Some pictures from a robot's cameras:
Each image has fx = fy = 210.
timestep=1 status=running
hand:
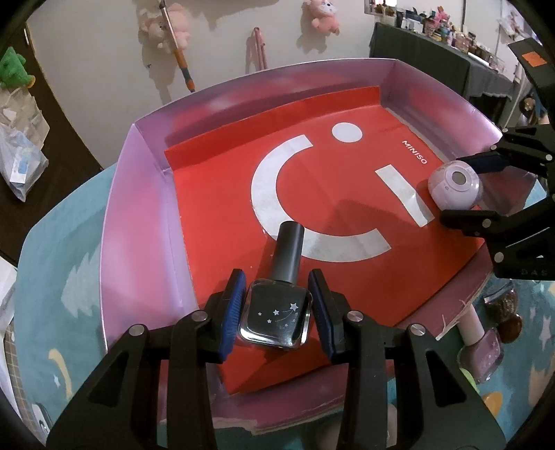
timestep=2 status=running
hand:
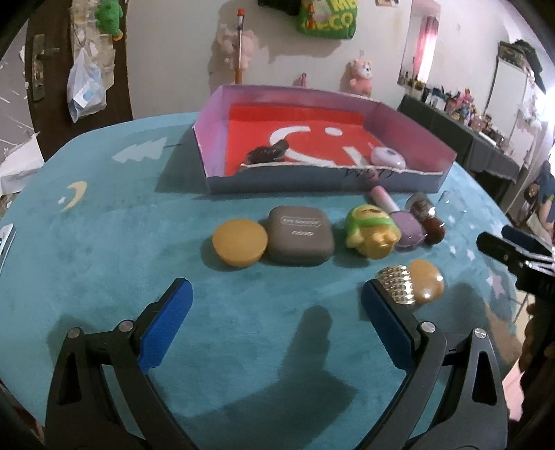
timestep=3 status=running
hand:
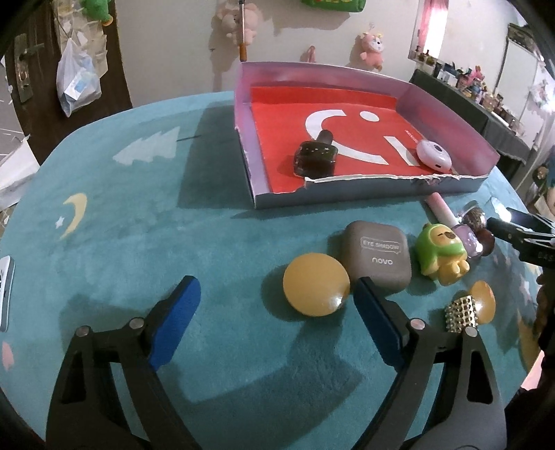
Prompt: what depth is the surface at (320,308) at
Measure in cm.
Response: 10.3 cm.

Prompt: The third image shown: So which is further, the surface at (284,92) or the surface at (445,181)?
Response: The surface at (284,92).

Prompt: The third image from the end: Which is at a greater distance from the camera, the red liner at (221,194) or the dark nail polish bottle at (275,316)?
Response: The red liner.

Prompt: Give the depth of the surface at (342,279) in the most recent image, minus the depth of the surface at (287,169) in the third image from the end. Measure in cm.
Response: -6.8 cm.

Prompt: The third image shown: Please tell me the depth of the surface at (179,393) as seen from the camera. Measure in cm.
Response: 8.0 cm.

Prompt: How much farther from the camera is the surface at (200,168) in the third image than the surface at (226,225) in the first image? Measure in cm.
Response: 3.1 cm.

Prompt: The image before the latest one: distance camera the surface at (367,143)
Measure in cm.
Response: 32.2 cm.

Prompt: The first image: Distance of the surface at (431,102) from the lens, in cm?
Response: 17.0 cm.

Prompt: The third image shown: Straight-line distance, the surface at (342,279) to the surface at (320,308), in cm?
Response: 2.2 cm.

